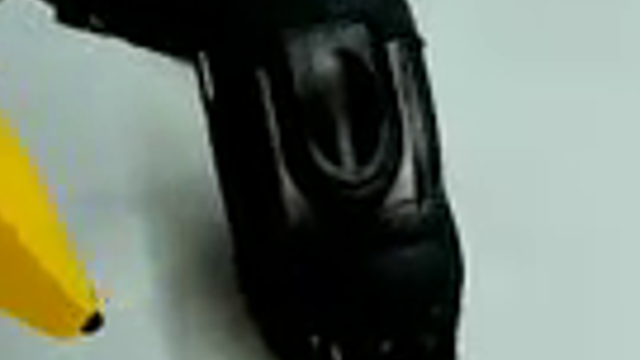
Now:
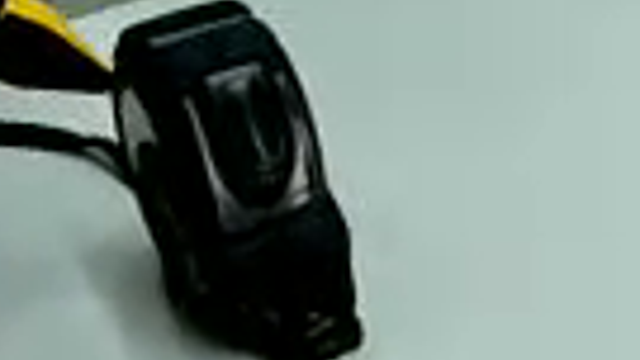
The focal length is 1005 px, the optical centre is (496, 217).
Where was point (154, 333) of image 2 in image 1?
[205, 333]
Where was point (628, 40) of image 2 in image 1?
out of view
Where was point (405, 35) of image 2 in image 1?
out of view
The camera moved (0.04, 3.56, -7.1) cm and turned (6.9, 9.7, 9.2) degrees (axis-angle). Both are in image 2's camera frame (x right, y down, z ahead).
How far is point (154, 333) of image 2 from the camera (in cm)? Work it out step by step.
In image 1: (205, 333)
Lens distortion: too large to triangulate
Depth by eye ~ 29.0 cm
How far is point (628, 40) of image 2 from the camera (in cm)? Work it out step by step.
In image 1: out of view, so can't triangulate
Depth by eye ~ 48.0 cm
